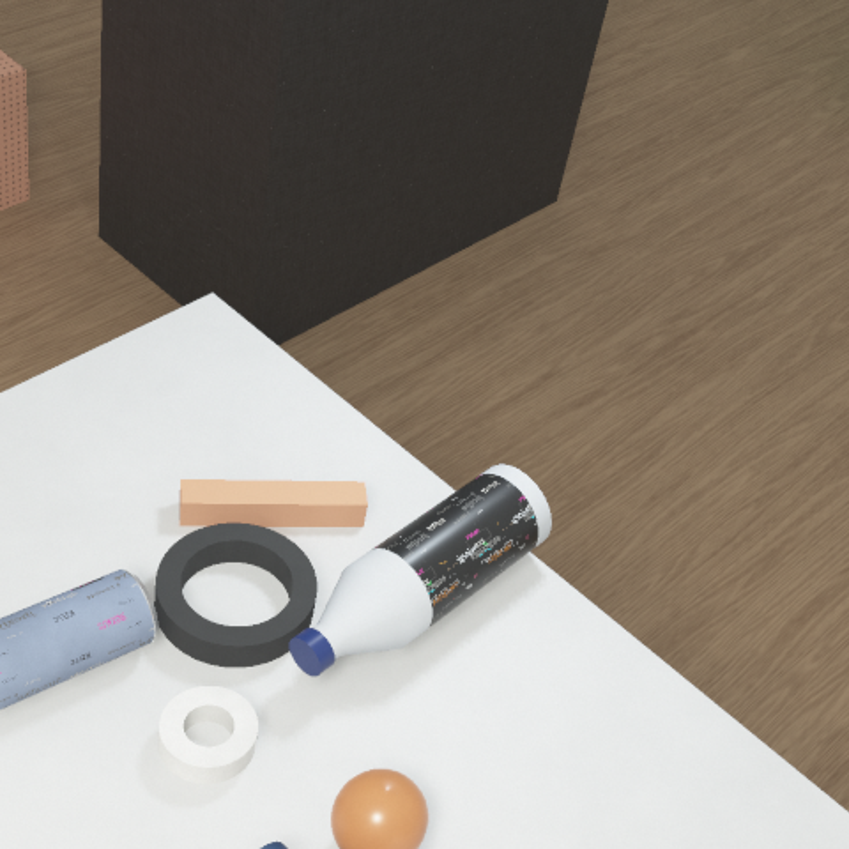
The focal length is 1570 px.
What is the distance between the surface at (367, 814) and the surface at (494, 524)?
9.8 inches
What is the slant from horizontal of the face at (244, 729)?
1 deg
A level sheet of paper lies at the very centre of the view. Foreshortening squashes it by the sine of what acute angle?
44 deg
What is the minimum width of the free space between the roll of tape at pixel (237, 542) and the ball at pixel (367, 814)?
4.8 inches
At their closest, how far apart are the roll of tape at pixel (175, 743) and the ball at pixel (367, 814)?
2.6 inches
